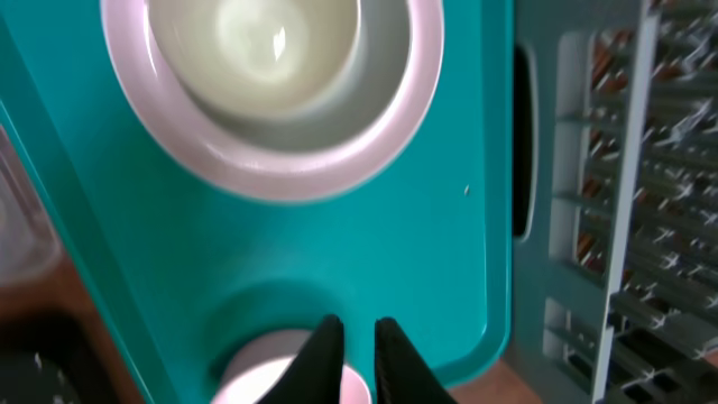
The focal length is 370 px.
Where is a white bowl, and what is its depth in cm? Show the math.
Position in the image: (260, 54)
Edges: (166, 60), (356, 60)
Size in the image = 356 - 166 = 190 px
Physical size: about 10.9 cm
Distance from the camera = focal length * physical size / size in the image = 370 * 10.9 / 190 = 21.2 cm
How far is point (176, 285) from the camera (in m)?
0.25
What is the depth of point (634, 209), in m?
0.33
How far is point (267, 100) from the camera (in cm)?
22.5
